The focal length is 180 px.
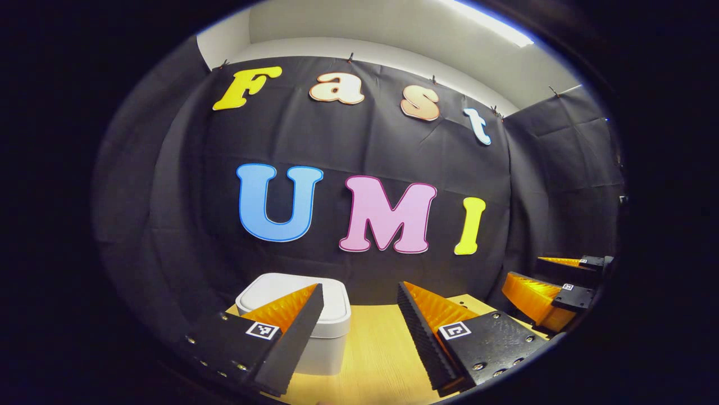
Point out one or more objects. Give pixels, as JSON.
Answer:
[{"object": "garbage bin", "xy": [325, 350]}]

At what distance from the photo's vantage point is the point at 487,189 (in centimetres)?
72.3

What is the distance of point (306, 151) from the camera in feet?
1.929

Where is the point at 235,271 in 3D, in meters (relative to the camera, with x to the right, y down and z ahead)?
(-0.528, 0.307, 0.579)

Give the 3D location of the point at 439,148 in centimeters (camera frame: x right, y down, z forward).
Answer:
(33.9, -29.1, 68.1)

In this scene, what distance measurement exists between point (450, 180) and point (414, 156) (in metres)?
0.198

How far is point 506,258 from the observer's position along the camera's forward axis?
0.743 meters

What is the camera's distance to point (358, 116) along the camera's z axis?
62.0cm

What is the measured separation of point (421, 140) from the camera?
0.677m

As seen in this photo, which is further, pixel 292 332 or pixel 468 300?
pixel 468 300

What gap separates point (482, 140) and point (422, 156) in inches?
16.17

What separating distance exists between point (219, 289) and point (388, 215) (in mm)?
873

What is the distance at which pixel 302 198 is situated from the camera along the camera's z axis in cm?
59.4

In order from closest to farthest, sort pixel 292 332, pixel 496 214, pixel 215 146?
pixel 292 332 < pixel 215 146 < pixel 496 214

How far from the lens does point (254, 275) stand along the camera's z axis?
595mm

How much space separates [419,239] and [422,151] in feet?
1.345

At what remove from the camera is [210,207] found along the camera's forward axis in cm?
53.5

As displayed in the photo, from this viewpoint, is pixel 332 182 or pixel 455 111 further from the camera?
pixel 455 111
